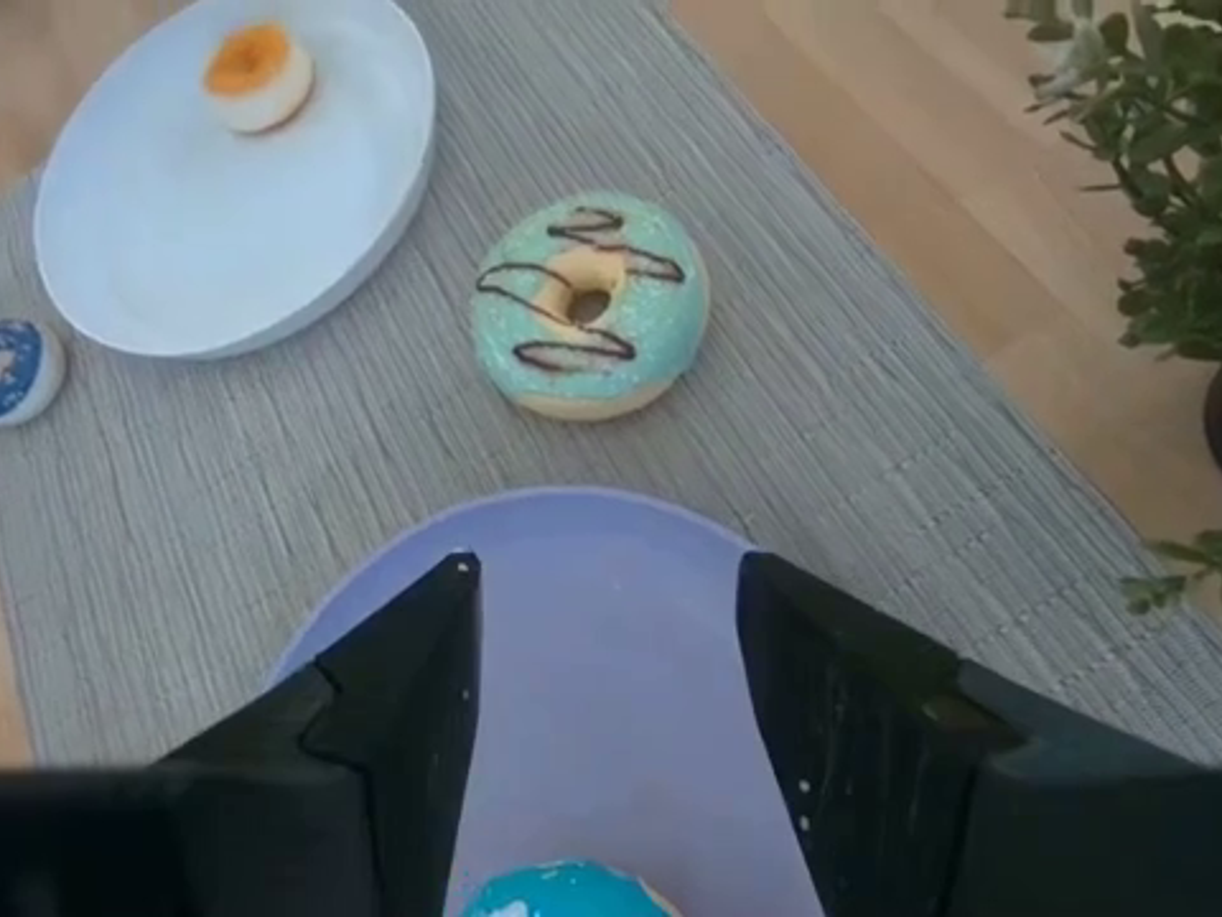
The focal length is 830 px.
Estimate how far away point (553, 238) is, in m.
0.29
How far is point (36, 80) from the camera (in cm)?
45.6
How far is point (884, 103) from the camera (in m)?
0.31
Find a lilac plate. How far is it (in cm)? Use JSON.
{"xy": [619, 767], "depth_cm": 25.2}
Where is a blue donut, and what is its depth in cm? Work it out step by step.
Position in the image: (8, 368)
Endpoints: (8, 322), (8, 424)
Size in the image = 424 - 322 = 102 px
True size ≈ 4.7 cm
Distance from the camera = focal length * true size / size in the image = 830 * 4.7 / 102 = 38.2 cm
